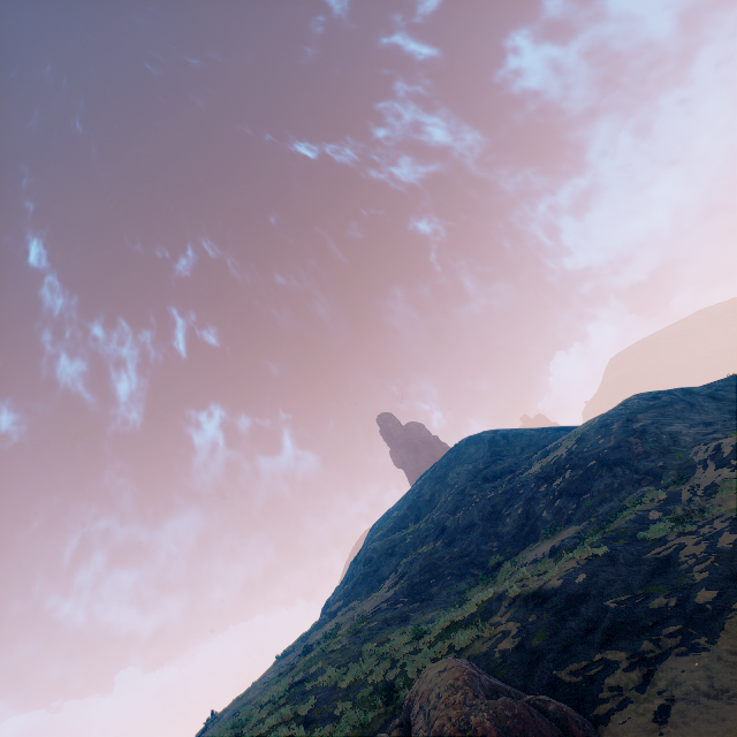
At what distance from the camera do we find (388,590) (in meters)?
26.7

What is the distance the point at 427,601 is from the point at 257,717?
35.2 feet

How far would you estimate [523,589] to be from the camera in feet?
46.6

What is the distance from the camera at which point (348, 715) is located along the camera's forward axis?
12.3m

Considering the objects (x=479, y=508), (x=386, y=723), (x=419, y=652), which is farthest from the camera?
(x=479, y=508)

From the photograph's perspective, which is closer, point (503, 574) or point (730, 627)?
point (730, 627)

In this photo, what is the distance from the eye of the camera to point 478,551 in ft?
82.8

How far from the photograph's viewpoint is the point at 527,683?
9.68 metres

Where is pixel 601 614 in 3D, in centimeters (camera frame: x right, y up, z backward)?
(691, -728, -1091)

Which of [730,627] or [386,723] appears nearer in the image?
[730,627]

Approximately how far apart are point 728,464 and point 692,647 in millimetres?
11800

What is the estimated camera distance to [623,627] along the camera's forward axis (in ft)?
33.1

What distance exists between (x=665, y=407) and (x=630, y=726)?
26.5m

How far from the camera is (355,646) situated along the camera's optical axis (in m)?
18.2

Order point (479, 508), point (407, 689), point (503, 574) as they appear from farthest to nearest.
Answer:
point (479, 508)
point (503, 574)
point (407, 689)

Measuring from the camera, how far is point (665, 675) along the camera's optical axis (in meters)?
8.16

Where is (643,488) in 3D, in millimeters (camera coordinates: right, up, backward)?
(14254, -6246, -19125)

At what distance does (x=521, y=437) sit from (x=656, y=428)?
1937 cm

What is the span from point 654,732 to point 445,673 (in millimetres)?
4066

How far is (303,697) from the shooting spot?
1510cm

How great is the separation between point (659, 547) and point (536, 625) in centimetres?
558

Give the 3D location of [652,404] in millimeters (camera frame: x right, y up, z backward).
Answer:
(21761, -2781, -28250)

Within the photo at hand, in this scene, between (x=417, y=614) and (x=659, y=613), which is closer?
(x=659, y=613)
